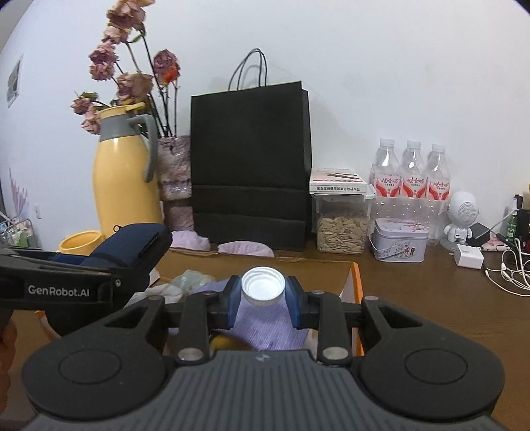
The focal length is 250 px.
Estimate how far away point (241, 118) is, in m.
0.455
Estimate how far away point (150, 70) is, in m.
0.575
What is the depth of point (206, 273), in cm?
35.5
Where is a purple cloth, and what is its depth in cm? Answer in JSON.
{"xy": [265, 324], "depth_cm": 19.0}
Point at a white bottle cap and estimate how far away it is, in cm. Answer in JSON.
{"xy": [263, 285], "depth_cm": 13.3}
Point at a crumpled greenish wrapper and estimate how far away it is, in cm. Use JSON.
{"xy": [190, 277], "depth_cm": 30.3}
